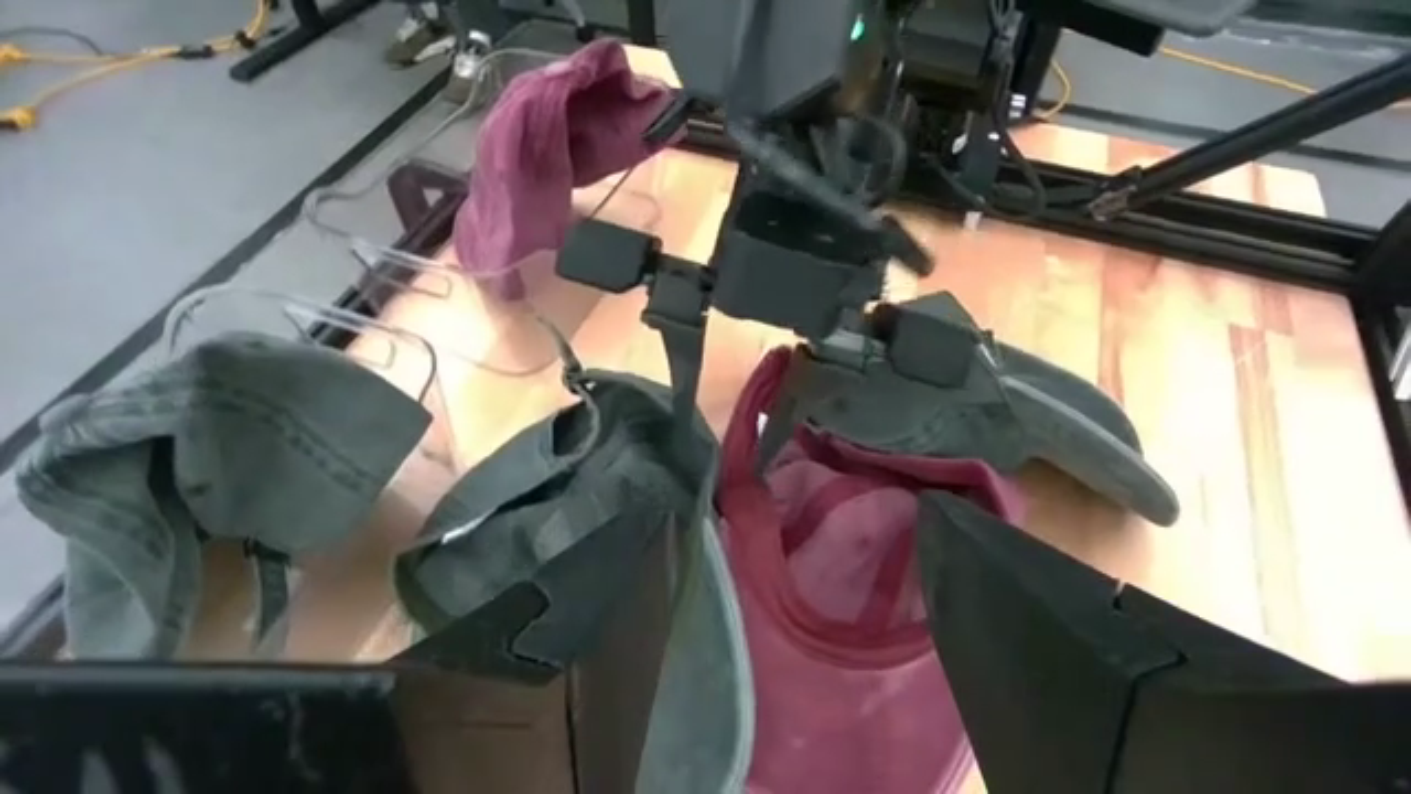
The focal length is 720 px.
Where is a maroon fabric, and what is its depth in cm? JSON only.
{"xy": [600, 98], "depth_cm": 47.3}
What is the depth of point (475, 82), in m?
2.520
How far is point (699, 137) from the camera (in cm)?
69.3
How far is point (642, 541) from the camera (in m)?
0.089
